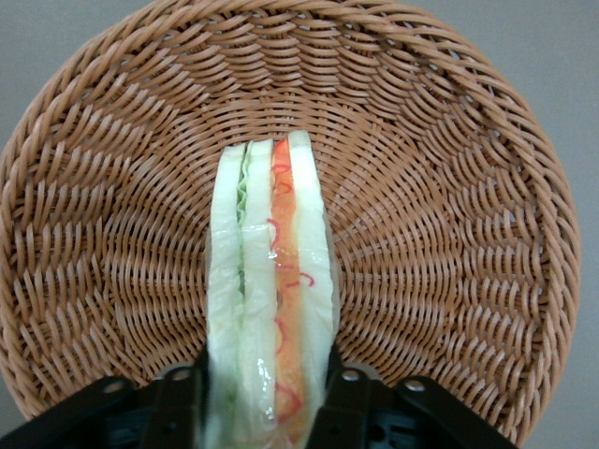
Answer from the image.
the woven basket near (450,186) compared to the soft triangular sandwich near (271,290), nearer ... the soft triangular sandwich
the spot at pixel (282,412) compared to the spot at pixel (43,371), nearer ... the spot at pixel (282,412)
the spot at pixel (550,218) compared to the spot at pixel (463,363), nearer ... the spot at pixel (550,218)
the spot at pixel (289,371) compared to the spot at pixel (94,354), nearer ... the spot at pixel (289,371)
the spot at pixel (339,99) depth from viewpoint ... 20.5 centimetres
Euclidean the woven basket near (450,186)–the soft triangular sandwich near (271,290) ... 12.8 centimetres
